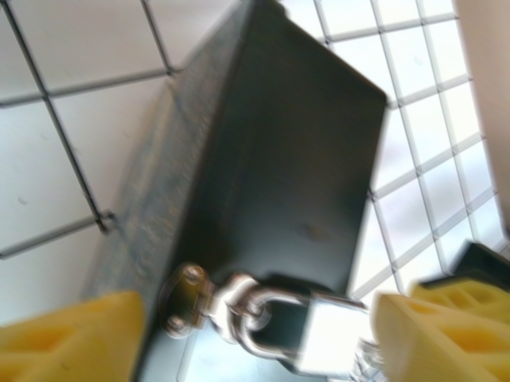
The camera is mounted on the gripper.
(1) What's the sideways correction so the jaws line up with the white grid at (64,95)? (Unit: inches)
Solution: 5.8 in left
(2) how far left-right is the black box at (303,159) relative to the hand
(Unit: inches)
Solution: 0.7 in right
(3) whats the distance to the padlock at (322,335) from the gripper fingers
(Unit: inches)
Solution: 1.5 in
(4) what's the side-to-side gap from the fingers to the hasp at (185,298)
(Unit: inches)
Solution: 0.9 in left
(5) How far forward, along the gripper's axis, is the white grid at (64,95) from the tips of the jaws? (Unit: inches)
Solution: 7.1 in
